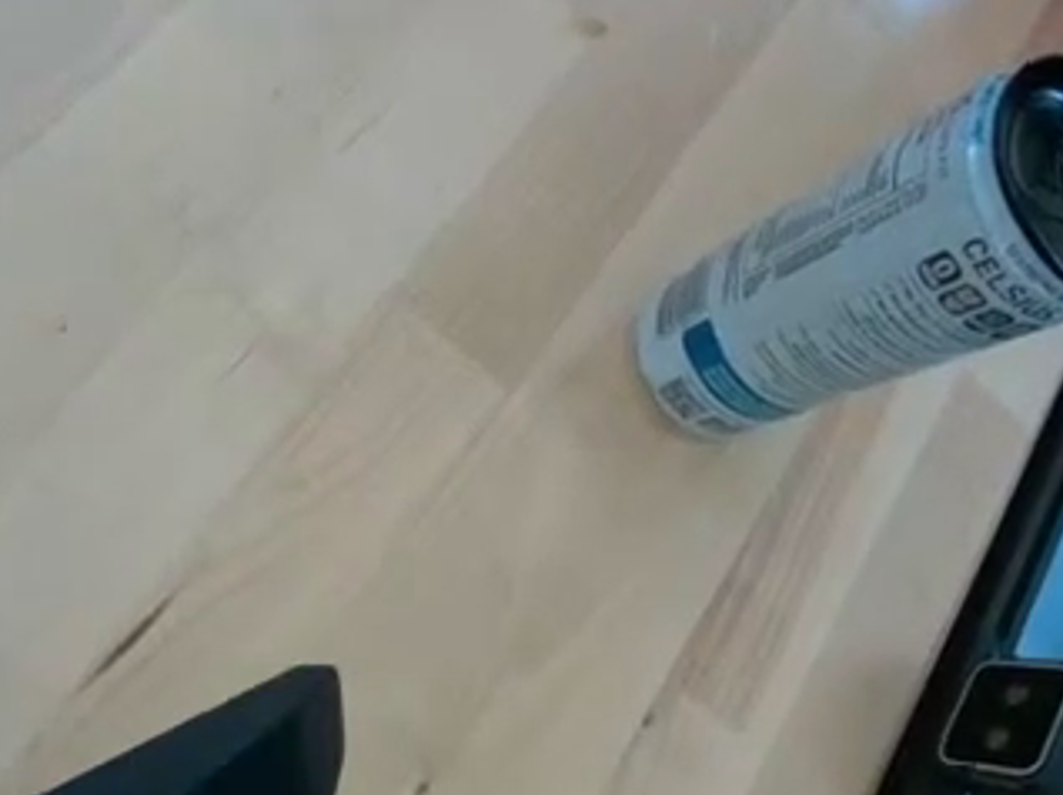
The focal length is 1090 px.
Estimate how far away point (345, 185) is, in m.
0.32
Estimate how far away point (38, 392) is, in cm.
27.4
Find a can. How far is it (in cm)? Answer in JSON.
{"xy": [984, 232], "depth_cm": 23.0}
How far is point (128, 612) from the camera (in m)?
0.28
